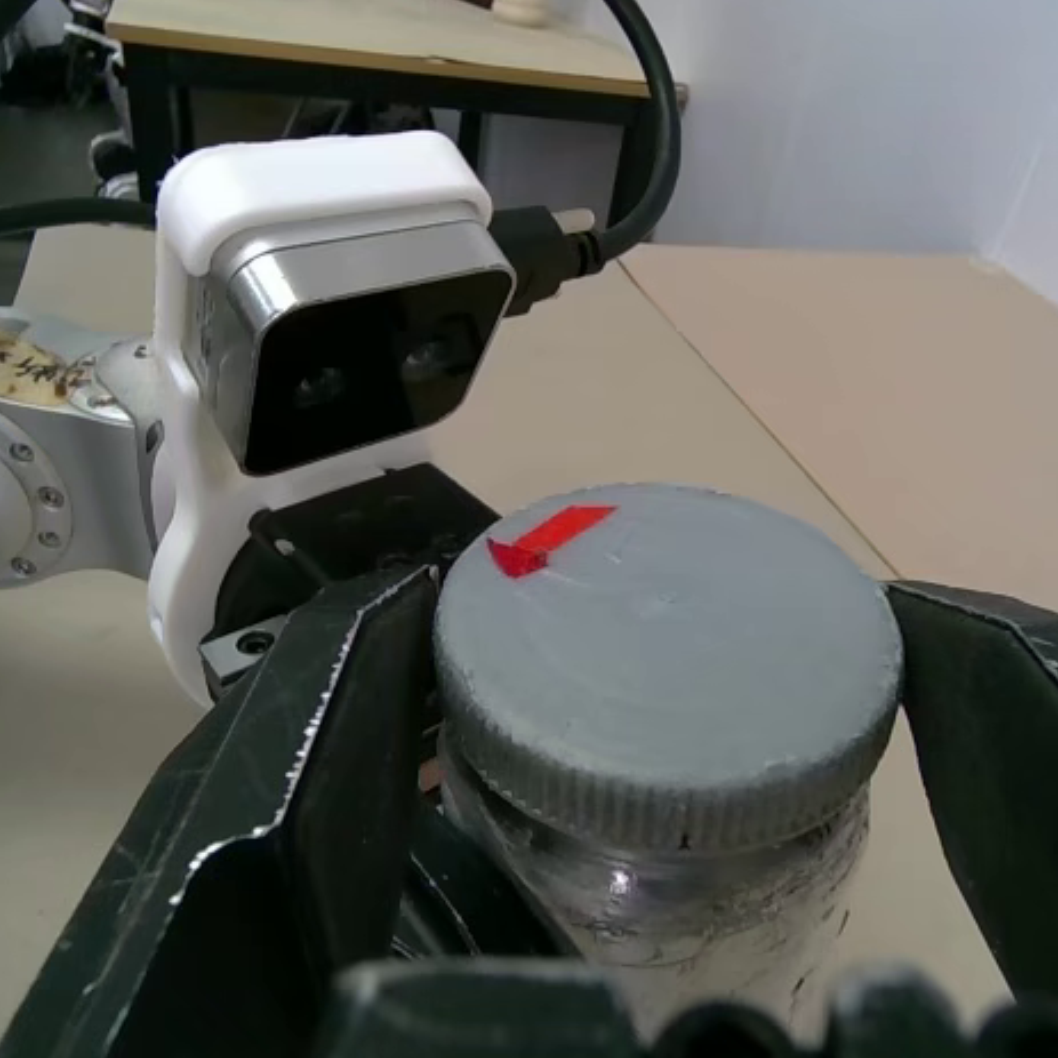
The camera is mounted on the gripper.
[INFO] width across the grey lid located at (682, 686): 46 millimetres.
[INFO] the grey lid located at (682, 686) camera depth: 87 millimetres.
